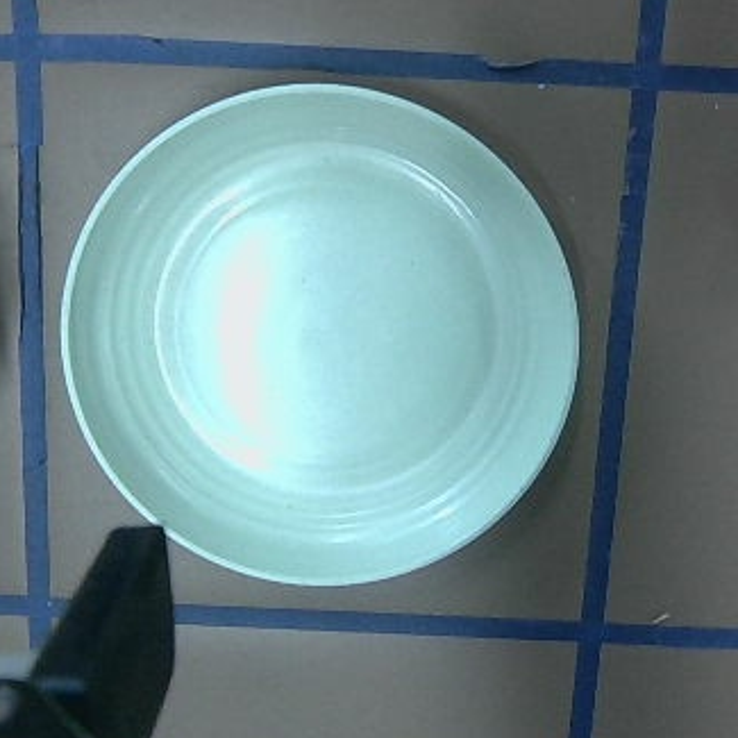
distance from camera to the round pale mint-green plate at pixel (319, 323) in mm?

423 millimeters

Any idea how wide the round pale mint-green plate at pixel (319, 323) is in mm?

198 millimeters

